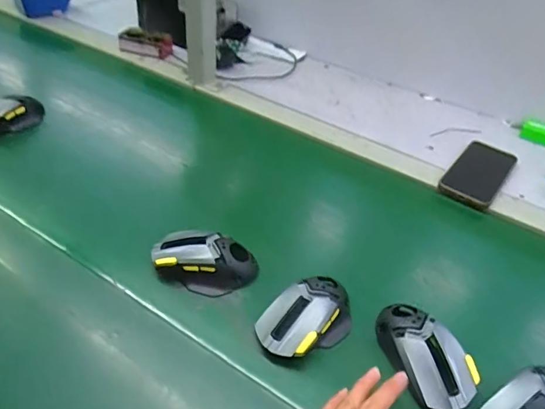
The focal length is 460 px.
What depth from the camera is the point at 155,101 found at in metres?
0.86

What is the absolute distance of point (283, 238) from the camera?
1.06 metres

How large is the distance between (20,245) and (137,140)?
1.419 ft

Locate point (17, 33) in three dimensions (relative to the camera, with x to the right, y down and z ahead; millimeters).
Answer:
(-544, -364, 972)

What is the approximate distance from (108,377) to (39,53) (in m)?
0.79

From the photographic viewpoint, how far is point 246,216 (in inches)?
41.88

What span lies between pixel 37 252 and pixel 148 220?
53.1cm

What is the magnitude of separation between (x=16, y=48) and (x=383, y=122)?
830 mm

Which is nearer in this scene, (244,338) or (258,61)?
(244,338)

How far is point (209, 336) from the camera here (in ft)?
1.61

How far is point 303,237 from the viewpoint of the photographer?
104.5 cm

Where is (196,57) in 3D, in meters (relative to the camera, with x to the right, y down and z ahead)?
(-0.140, -0.269, 0.832)

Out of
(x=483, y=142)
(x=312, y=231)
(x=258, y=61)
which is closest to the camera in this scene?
(x=483, y=142)

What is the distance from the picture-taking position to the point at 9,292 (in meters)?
0.49

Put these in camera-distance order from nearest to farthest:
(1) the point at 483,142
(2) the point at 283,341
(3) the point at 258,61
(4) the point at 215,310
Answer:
(2) the point at 283,341 < (4) the point at 215,310 < (1) the point at 483,142 < (3) the point at 258,61

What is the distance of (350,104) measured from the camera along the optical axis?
2.782 feet

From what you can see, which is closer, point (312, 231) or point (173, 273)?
point (173, 273)

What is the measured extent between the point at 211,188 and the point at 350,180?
0.33m

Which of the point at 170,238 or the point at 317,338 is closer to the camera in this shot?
the point at 317,338

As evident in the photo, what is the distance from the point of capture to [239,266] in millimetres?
524

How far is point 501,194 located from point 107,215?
860 millimetres

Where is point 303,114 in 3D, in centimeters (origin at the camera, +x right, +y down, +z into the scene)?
(5.5, -15.7, 79.6)

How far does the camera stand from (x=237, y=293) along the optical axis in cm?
51.2
